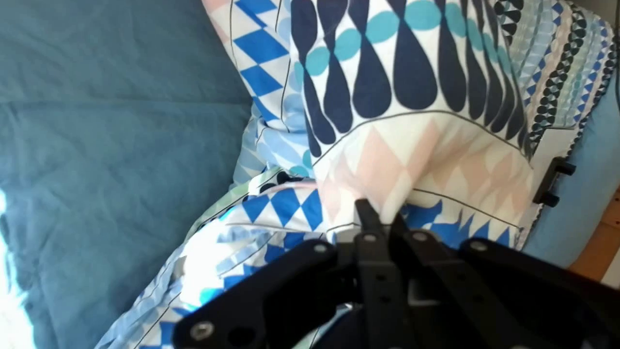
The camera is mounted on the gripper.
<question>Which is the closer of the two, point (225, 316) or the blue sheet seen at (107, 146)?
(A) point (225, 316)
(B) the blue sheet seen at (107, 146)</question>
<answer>(A) point (225, 316)</answer>
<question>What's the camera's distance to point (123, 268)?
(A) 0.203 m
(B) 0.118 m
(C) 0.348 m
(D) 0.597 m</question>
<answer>(C) 0.348 m</answer>
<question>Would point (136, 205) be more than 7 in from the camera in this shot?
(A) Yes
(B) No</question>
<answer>(A) Yes</answer>
